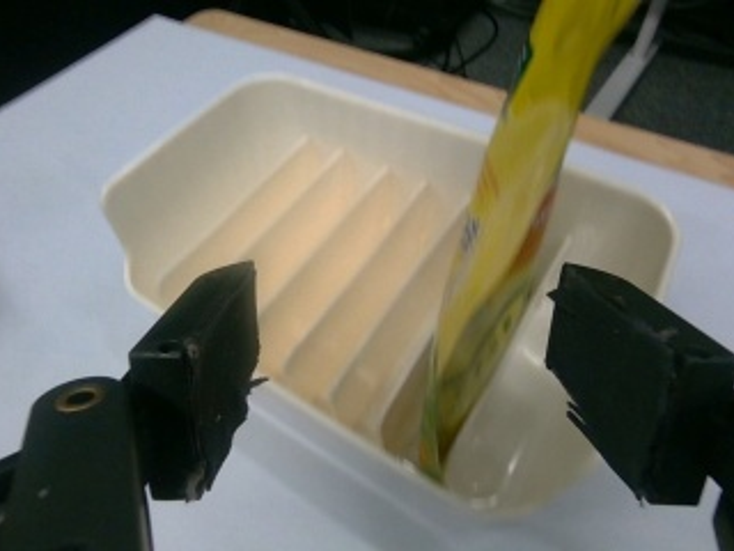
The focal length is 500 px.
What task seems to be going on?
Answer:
The gripper seems to be placing a yellow packet into a tray or picking it up from there.
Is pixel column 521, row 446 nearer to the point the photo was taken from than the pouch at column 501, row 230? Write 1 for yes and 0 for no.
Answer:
0
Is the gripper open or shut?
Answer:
Open
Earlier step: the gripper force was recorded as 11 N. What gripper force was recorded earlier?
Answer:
11 N
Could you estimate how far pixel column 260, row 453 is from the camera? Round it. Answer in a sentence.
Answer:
Seen from the camera, pixel column 260, row 453 lies at a depth of 0.25 m.
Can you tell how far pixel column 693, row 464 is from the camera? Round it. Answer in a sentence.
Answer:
Relative to the camera, pixel column 693, row 464 sits at a depth of 0.07 m.
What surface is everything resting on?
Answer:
It is a table with a white top and a wood-coloured edge.
